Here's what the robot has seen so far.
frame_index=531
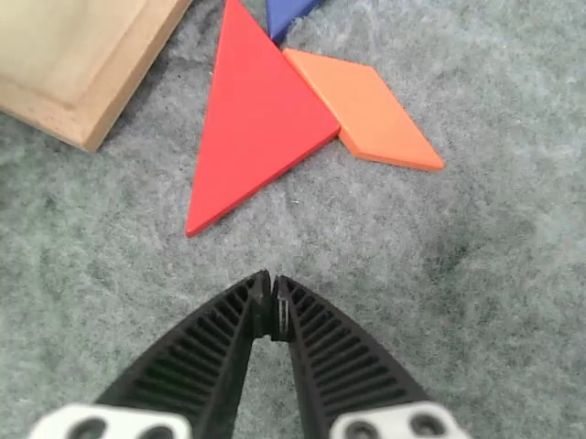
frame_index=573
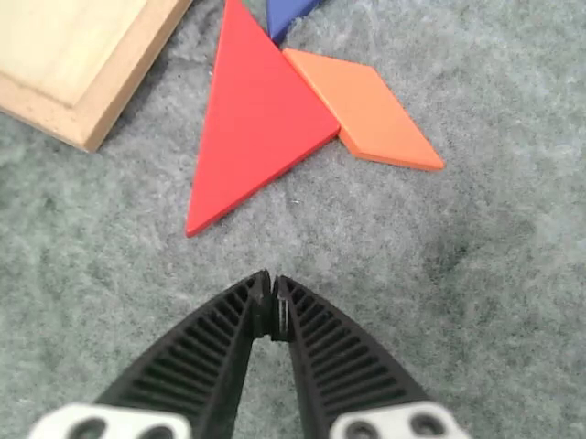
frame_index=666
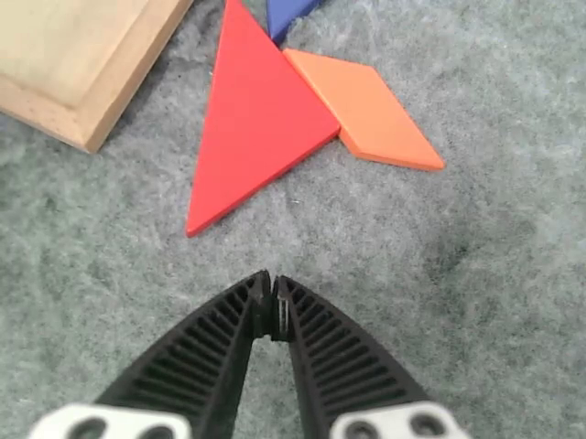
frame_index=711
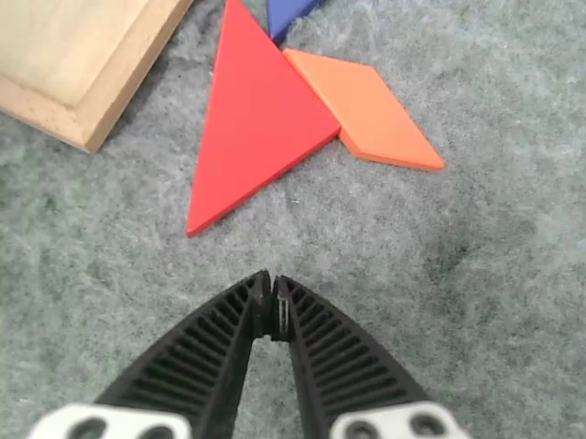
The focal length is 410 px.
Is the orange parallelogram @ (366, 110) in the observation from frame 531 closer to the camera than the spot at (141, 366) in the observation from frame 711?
No
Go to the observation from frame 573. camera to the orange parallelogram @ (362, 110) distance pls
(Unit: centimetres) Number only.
15.8
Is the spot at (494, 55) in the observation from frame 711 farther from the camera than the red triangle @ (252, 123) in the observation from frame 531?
Yes
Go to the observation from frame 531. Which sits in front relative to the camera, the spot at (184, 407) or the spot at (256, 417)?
spot at (184, 407)
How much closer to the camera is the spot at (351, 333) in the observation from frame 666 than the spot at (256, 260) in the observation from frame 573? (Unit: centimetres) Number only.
4.8
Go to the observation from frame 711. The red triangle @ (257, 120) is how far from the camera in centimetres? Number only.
14.8
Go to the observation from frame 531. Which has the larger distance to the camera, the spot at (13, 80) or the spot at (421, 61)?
spot at (421, 61)
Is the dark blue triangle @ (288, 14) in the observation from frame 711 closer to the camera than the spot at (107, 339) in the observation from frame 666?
No
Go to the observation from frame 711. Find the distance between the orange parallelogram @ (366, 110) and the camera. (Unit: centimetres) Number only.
15.8
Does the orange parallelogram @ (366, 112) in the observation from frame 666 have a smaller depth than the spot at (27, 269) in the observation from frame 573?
No
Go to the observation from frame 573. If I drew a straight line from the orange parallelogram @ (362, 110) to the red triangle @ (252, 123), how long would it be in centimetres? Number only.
4.3
